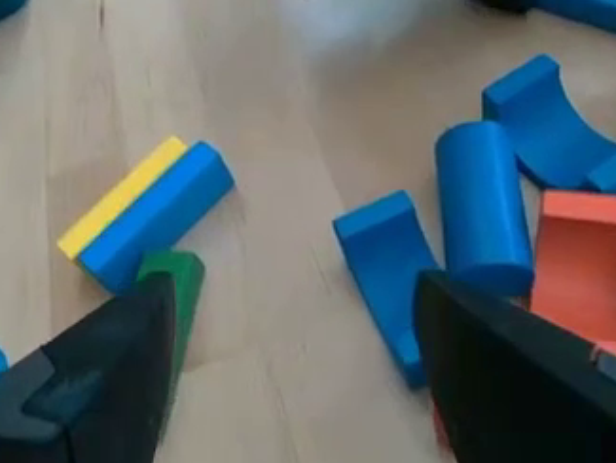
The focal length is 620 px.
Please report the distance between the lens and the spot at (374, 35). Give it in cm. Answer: 31.5 centimetres
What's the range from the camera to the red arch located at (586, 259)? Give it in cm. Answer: 21.7 centimetres
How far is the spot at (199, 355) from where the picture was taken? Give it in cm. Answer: 24.7 centimetres
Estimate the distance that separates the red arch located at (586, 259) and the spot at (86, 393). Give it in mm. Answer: 193 millimetres
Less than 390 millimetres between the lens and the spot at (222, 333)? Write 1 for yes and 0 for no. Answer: 1
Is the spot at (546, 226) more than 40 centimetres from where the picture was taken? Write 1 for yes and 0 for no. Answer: 0
